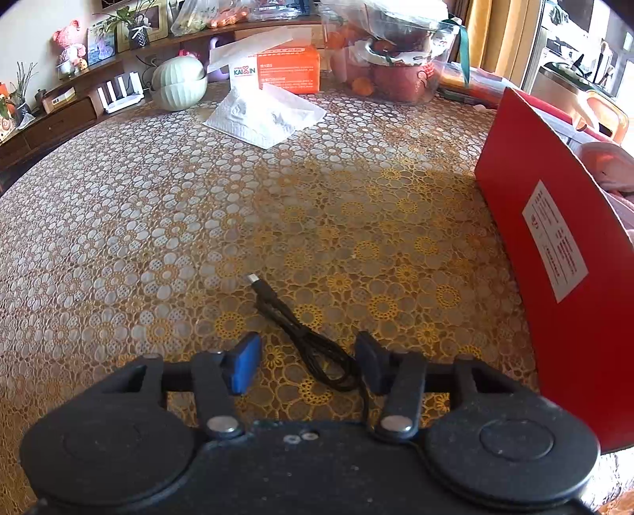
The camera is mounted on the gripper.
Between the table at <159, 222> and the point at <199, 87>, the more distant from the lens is the point at <199, 87>.
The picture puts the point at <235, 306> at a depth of 18 cm.
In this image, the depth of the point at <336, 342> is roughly 16 cm.
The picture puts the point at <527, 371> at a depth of 15 cm.
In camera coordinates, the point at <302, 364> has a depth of 16 cm.
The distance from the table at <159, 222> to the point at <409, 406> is 23 cm.
